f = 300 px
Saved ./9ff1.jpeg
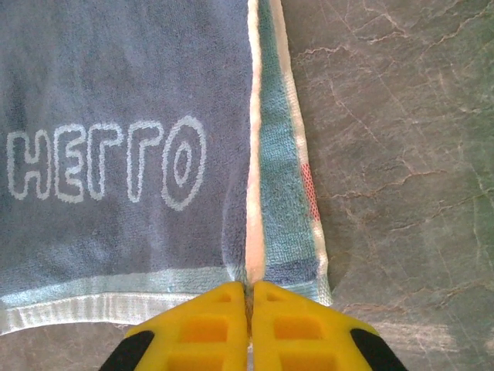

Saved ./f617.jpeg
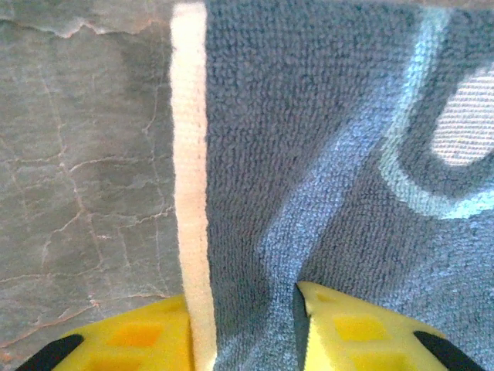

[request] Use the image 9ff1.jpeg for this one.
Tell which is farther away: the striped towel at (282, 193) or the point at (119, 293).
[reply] point at (119, 293)
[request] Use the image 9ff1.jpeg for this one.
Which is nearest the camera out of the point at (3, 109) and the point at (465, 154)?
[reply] point at (465, 154)
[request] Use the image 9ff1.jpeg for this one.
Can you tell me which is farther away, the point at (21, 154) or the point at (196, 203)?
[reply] point at (21, 154)
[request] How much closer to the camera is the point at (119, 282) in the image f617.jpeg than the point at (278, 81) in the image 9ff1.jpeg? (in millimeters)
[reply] 51
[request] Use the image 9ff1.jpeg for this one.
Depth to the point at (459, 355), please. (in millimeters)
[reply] 130
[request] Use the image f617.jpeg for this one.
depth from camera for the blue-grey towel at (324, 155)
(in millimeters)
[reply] 84
